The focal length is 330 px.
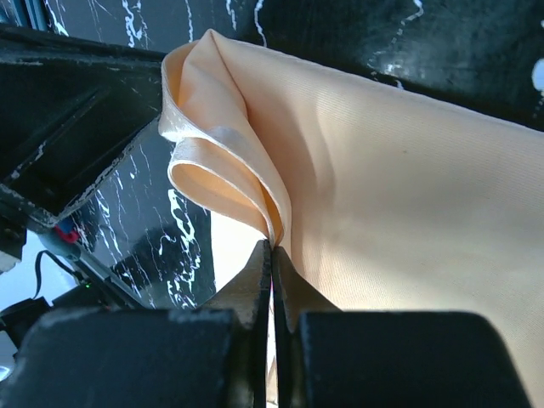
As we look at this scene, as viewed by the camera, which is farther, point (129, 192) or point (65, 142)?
point (129, 192)

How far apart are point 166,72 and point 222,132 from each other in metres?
0.034

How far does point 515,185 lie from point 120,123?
0.452 feet

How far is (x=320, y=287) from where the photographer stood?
0.535ft

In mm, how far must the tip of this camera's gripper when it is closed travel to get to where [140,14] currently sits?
142

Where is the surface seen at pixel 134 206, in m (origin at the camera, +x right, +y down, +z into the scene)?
(-0.126, -0.001, 0.297)

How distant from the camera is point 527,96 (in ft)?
0.279

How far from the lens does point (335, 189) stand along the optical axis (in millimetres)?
134

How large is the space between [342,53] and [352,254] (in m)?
0.079

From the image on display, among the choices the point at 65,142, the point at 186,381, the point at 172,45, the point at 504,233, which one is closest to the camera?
the point at 186,381

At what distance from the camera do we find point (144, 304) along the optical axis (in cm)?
42.7

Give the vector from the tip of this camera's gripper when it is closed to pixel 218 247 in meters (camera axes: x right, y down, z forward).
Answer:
(-0.034, 0.006, 0.057)

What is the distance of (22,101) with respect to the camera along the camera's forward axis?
11.0 centimetres

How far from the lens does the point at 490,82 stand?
8.9 centimetres

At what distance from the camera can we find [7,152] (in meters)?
0.115

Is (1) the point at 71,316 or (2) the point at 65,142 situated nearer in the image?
(1) the point at 71,316

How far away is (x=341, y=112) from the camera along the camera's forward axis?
116mm

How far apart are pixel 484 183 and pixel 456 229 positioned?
19 millimetres

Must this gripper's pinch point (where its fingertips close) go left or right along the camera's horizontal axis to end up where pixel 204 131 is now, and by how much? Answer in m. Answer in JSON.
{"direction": "left", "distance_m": 0.022}

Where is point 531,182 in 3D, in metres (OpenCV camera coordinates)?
(0.070, -0.007, 0.090)

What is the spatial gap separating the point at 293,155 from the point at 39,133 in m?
0.094

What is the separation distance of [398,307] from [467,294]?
0.097ft

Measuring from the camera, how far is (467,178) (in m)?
0.100

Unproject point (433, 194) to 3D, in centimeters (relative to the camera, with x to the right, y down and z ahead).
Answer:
(5.2, -0.4, 10.9)

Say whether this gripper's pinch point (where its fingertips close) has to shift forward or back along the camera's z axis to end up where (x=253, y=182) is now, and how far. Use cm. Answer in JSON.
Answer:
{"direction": "back", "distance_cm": 2.4}

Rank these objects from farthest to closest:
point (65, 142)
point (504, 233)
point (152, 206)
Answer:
point (152, 206) > point (65, 142) > point (504, 233)
